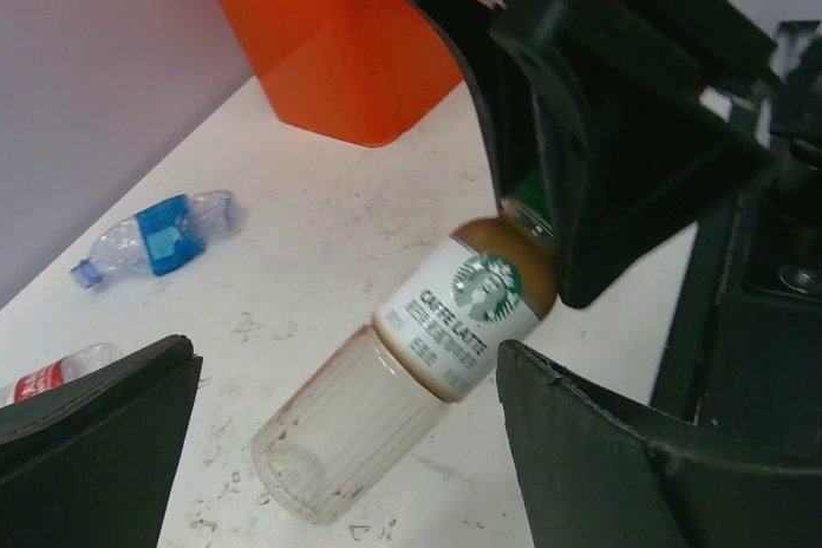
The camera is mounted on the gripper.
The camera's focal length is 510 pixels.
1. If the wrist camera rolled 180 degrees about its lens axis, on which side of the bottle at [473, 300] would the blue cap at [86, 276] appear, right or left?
Right
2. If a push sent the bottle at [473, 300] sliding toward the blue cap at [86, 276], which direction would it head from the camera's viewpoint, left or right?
Left
